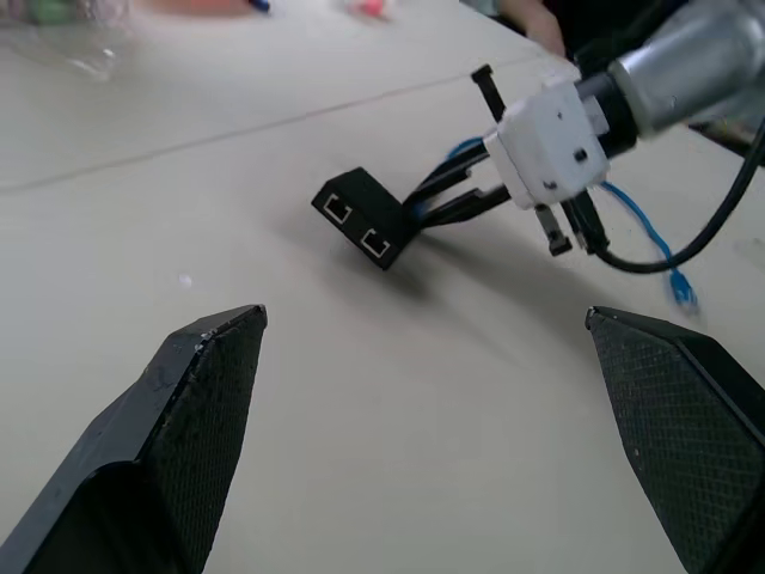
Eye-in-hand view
> From this photo, how wide is the small black box located at (352, 200)? Say it as you would aloud.
Six centimetres.
> What's the depth of the small black box located at (352, 200) in this frame? Say it as you would aloud.
Twenty-seven centimetres.
